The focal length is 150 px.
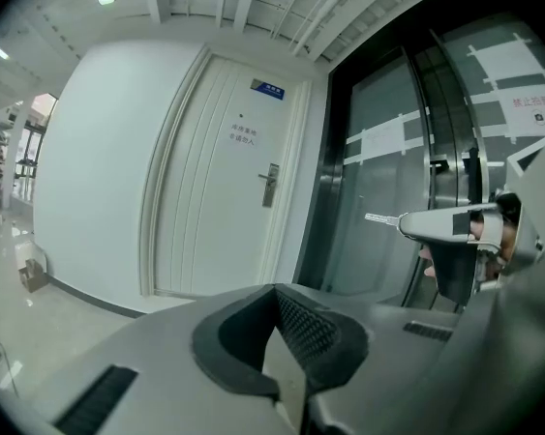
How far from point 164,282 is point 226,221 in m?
0.691

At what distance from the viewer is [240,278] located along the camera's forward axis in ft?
3.562

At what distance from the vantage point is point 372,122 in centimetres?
77.4

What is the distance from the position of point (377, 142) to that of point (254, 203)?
0.935 meters

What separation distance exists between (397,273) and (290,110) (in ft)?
4.387

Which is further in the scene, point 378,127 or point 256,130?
point 256,130

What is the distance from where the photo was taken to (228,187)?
100.1 centimetres

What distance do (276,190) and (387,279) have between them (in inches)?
35.42

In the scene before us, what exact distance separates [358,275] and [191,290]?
46.37 inches

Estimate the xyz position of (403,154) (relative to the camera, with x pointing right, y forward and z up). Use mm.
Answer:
(690, 576, 331)

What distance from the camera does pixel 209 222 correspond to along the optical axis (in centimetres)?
98.4

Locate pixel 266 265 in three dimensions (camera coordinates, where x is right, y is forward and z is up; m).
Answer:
(-0.045, 1.098, -0.371)

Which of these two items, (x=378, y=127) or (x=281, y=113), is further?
(x=281, y=113)

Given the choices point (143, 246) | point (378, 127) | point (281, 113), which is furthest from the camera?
point (281, 113)

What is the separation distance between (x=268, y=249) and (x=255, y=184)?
506 mm

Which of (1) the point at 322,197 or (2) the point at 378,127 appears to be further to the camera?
(1) the point at 322,197

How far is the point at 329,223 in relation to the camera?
3.501 ft

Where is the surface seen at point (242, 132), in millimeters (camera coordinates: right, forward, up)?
(-223, 975, 626)

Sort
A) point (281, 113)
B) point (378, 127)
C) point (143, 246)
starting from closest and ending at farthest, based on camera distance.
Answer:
point (378, 127)
point (143, 246)
point (281, 113)

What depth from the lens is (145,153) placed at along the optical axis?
76.0 centimetres

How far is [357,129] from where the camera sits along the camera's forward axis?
0.905 meters

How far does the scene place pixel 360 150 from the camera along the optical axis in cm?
87.1

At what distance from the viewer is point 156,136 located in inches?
30.05
